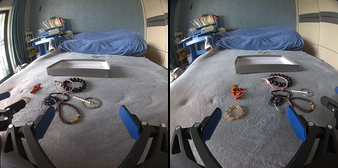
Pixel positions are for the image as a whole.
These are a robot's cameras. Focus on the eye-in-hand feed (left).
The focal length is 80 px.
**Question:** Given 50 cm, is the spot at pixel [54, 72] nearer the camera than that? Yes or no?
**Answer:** yes

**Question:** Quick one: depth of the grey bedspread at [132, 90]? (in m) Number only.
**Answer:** 0.234

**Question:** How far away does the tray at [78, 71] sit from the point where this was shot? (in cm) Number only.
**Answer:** 32.5

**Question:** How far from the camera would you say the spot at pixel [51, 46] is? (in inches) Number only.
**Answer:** 39.7

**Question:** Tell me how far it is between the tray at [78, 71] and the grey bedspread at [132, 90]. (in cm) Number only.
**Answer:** 22.2

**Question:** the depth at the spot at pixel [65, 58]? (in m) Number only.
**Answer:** 0.691

